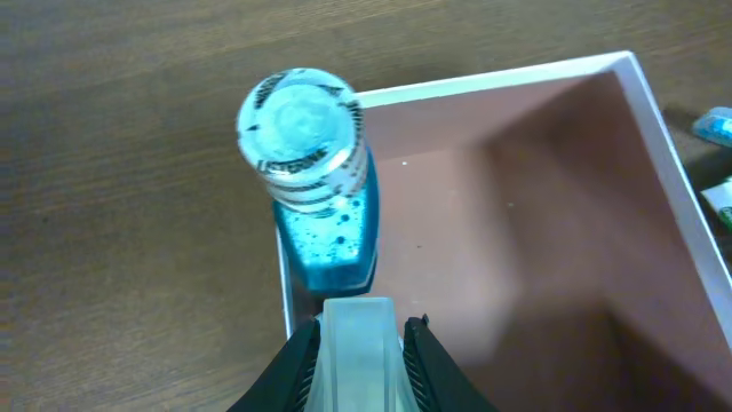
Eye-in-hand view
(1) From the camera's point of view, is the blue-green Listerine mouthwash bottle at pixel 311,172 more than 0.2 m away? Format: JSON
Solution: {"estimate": false}
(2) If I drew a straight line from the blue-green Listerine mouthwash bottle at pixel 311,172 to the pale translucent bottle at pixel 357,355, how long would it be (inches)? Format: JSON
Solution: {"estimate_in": 1.7}
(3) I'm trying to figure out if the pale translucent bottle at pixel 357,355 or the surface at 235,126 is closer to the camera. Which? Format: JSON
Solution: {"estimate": "pale translucent bottle at pixel 357,355"}
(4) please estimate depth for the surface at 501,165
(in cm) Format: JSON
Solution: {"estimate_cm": 27.2}
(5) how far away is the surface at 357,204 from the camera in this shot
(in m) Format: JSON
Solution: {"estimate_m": 0.128}
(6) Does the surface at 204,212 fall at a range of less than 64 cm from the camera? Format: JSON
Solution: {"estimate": true}
